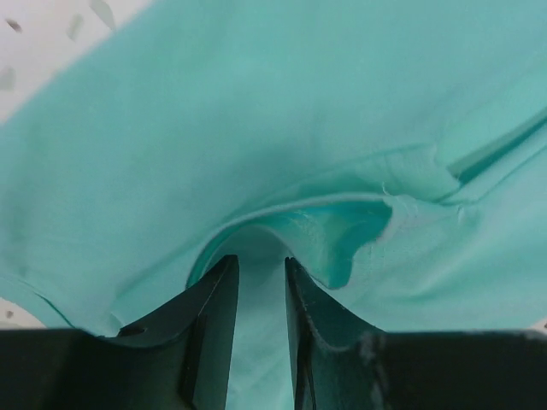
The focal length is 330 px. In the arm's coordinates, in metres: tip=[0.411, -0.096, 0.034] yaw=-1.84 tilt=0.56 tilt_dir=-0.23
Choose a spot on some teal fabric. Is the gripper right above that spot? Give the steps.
Teal fabric: at (361, 138)
Where the gripper would land: (262, 247)
Gap right in the picture ≈ 0.047 m
Gap up in the picture ≈ 0.053 m
Picture right, in the arm's axes = (cos(yaw), sin(yaw)) = (cos(-1.84), sin(-1.84)) = (-0.266, -0.964)
Picture up, in the arm's axes = (-sin(yaw), cos(yaw)) = (0.964, -0.266)
Move = gap right × picture right + gap up × picture up = 0.047 × (-0.266, -0.964) + 0.053 × (0.964, -0.266) = (0.039, -0.059) m
Target = tip + move = (0.411, -0.096) + (0.039, -0.059) = (0.450, -0.155) m
Distance to move = √(0.039² + (-0.059)²) = 0.071 m
Lined up (within 0.02 m)? 0.071 ≥ 0.02, so no
